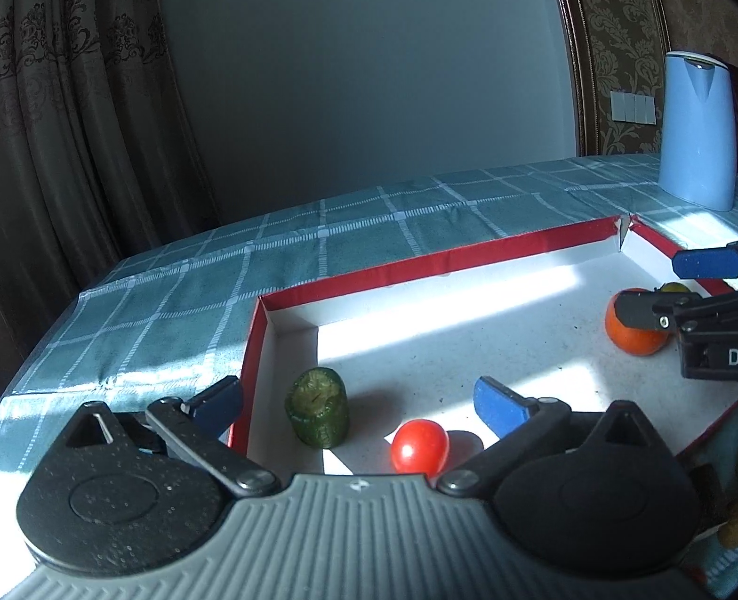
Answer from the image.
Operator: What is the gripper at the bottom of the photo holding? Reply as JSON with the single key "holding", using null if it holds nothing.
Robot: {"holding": null}
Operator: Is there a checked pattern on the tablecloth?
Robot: Yes, the tablecloth has a pattern of pale crossing lines.
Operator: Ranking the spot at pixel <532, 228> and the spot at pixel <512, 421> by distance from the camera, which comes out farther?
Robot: The spot at pixel <532, 228>, by depth.
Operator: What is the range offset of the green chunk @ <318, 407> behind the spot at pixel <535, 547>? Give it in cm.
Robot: 11.8 centimeters.
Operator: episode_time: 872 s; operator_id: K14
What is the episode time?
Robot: 872 s
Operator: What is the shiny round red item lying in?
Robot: A white box with red edges
